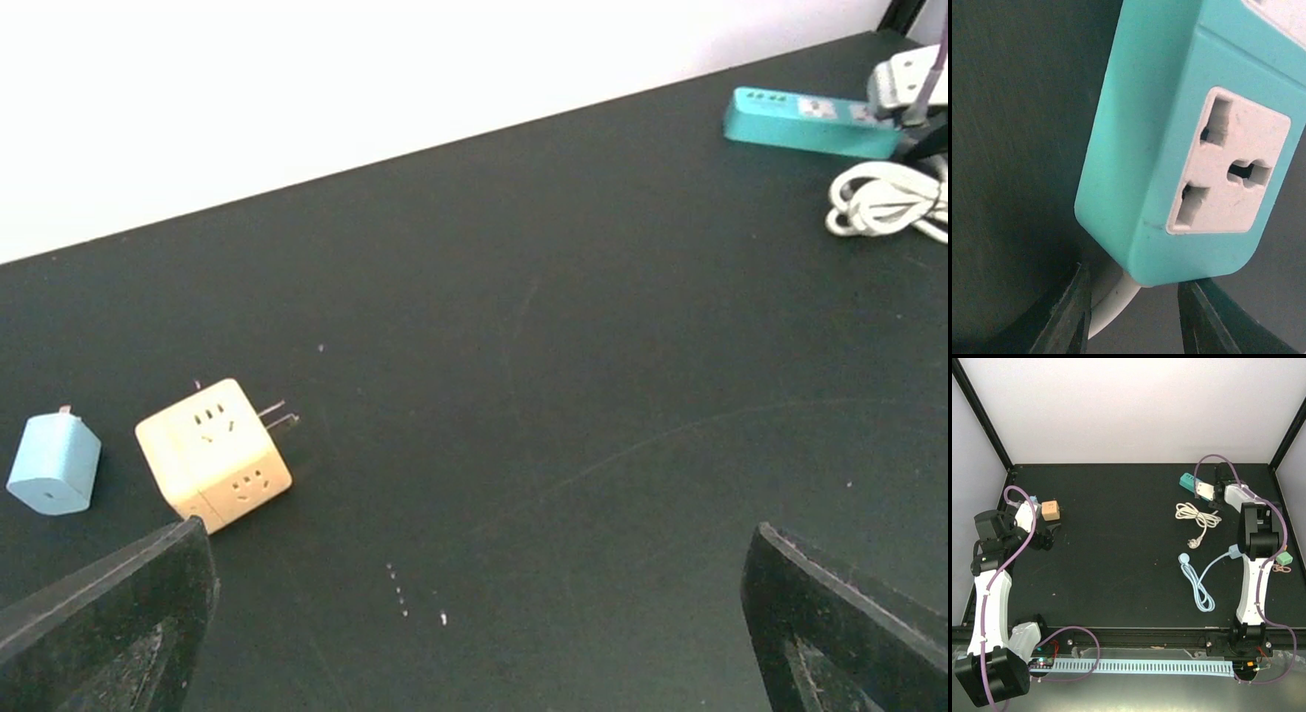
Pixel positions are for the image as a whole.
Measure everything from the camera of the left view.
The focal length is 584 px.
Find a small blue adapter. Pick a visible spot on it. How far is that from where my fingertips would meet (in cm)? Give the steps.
Where the fingertips would meet: pixel (478, 561), depth ≈ 9.6 cm
Small blue adapter: pixel (52, 463), depth ≈ 31.0 cm
Ahead = object depth − fingertip depth = 31.0 − 9.6 = 21.4 cm
Right of the fingertips ≈ -22.9 cm
Down from the fingertips ≈ 2.3 cm
Straight-line distance = √(ahead² + right² + down²) = √(21.4² + (-22.9)² + 2.3²) = 31.4 cm
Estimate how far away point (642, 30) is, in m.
0.605
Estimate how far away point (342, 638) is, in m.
0.297
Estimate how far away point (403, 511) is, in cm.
34.0
